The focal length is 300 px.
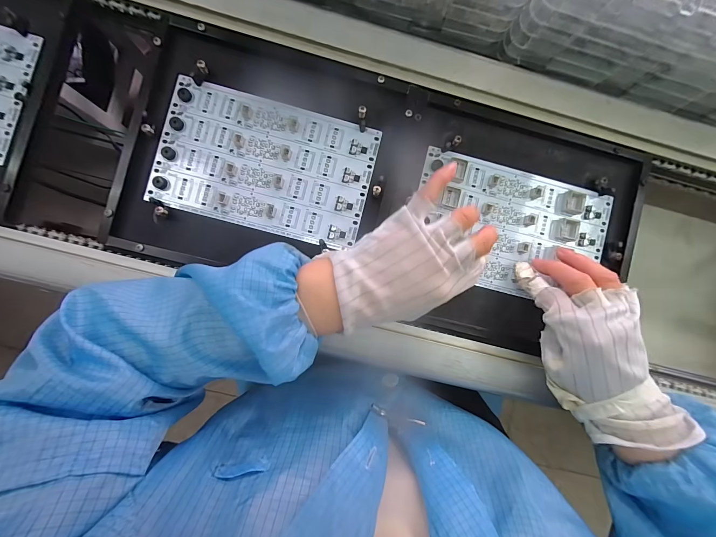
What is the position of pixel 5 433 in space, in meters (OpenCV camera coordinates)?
(-0.192, 0.090, 0.164)

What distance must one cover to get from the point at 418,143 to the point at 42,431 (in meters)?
0.356

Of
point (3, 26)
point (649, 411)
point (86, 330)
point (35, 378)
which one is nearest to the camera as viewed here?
point (35, 378)

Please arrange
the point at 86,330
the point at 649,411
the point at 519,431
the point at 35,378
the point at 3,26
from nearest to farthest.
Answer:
1. the point at 35,378
2. the point at 86,330
3. the point at 649,411
4. the point at 3,26
5. the point at 519,431

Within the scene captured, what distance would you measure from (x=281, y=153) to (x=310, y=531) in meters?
0.300

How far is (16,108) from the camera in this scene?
288 mm

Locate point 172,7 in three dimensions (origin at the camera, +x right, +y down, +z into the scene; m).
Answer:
(-0.178, -0.251, 0.289)

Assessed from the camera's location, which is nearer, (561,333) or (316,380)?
(561,333)

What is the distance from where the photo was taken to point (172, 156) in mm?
294

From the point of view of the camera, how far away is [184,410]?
0.244 metres

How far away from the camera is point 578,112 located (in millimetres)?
315

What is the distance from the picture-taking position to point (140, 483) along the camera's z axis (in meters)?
0.173

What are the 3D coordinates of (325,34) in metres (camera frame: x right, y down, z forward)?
(-0.032, -0.236, 0.303)

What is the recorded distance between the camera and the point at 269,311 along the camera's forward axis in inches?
7.62

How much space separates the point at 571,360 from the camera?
245 millimetres

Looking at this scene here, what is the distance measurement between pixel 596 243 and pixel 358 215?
257 mm

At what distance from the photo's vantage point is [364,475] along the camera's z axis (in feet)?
0.680

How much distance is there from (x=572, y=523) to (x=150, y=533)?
11.46 inches

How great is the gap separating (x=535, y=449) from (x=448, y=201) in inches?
42.84

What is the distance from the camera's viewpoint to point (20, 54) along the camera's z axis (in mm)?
290

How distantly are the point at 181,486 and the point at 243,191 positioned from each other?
0.787 ft

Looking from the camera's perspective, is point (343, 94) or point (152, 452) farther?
point (343, 94)

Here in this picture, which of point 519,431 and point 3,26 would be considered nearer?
point 3,26
